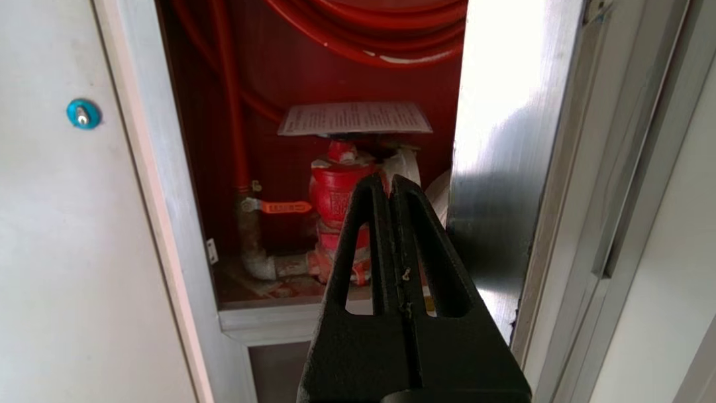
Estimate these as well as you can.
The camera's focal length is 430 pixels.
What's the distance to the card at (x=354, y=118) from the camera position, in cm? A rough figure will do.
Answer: Roughly 59 cm from the viewpoint.
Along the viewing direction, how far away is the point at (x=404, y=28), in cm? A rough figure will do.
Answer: 51 cm.
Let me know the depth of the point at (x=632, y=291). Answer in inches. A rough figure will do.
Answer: It's 27 in away.
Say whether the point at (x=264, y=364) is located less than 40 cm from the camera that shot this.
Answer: Nope
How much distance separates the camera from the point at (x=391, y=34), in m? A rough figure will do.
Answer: The camera is 0.55 m from the point at (x=391, y=34).
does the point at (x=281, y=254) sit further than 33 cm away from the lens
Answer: Yep
